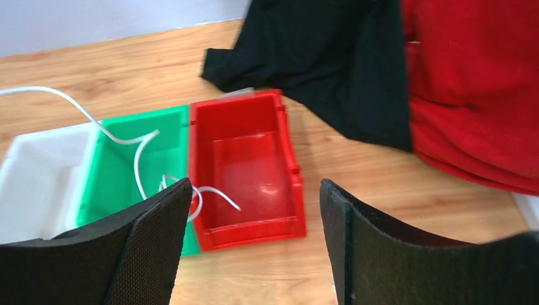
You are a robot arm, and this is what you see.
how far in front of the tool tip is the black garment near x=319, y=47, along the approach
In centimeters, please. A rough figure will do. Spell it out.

twenty-nine centimetres

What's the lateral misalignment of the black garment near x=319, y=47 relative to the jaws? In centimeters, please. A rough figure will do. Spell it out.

eight centimetres right

